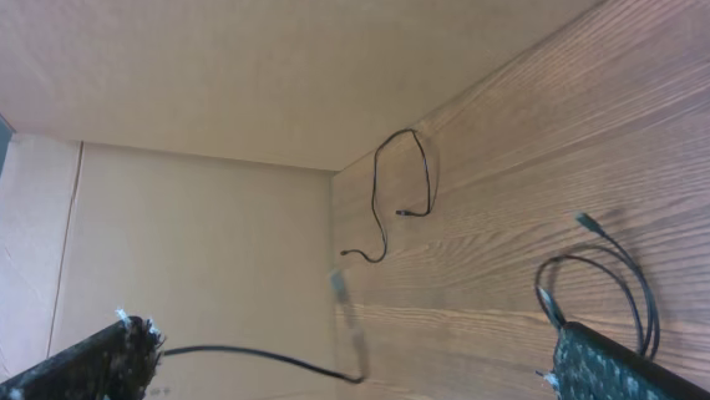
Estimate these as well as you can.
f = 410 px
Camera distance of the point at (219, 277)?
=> Looks like 102.9 centimetres.
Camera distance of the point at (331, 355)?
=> Looks like 113.9 centimetres.
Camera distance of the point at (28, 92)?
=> Looks like 68.9 centimetres.
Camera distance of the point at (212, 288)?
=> Looks like 101.8 centimetres.
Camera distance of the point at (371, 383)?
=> Looks like 95.3 centimetres.
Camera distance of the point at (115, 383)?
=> Looks like 7.9 centimetres.
